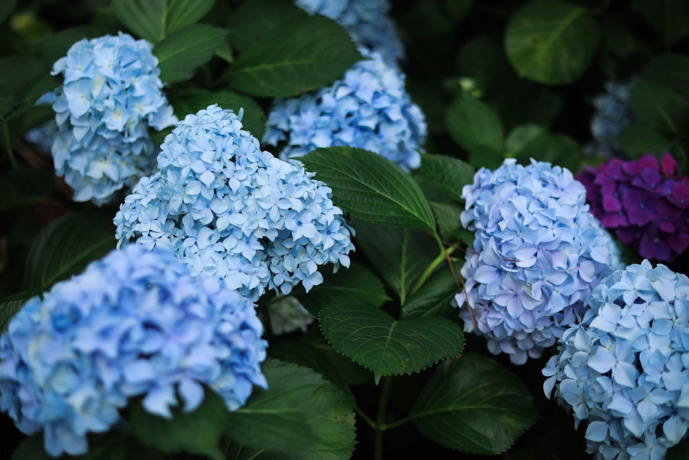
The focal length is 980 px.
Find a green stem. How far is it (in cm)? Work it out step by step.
Position in the image: (433, 264)
Endpoints: (410, 294), (444, 246)
Size in the image = sqrt((444 - 410)^2 + (294 - 246)^2) = 59 px
Real size ≈ 4.7 cm
Distance from the camera = focal length * real size / size in the image = 980 * 4.7 / 59 = 78.1 cm
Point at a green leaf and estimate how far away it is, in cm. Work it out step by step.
Position in the image: (389, 338)
Endpoints: (320, 325), (461, 352)
Size in the image = sqrt((461 - 320)^2 + (352 - 325)^2) = 144 px
Real size ≈ 10.0 cm
Distance from the camera = focal length * real size / size in the image = 980 * 10.0 / 144 = 68.1 cm
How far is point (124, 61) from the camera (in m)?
0.76
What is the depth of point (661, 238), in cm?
80.8
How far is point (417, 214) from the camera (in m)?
0.74
